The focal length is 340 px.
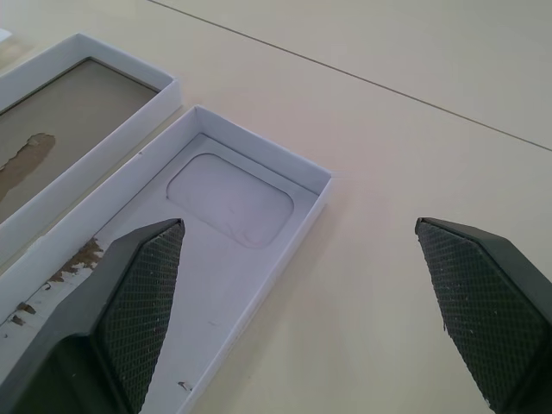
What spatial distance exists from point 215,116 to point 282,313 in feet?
0.41

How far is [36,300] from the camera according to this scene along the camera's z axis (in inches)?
6.57

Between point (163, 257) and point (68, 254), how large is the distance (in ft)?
0.40

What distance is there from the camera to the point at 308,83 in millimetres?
270

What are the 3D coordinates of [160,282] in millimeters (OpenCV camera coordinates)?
(-26, 18, 81)

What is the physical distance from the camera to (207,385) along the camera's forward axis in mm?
146

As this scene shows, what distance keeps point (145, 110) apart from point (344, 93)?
14.9 cm

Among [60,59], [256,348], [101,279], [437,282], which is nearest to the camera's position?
[101,279]

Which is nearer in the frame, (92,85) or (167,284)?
(167,284)

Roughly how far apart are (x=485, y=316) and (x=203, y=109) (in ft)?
0.61

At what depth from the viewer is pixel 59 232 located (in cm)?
16.4

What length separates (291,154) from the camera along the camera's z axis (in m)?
0.20

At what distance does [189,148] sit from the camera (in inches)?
8.77

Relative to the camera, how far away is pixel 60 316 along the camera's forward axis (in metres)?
0.06

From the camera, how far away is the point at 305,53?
0.29m

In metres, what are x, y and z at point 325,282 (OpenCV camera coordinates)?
(0.028, 0.040, 0.179)

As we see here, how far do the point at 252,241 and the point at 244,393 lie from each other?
75mm

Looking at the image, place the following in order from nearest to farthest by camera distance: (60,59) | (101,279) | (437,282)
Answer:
(101,279) → (437,282) → (60,59)

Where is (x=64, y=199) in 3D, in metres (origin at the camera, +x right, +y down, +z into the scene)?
(-0.114, -0.004, 0.186)

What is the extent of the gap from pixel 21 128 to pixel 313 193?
7.96 inches

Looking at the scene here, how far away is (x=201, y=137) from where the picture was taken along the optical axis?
22.8cm

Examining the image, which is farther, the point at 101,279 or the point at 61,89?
the point at 61,89

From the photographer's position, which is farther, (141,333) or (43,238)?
(43,238)
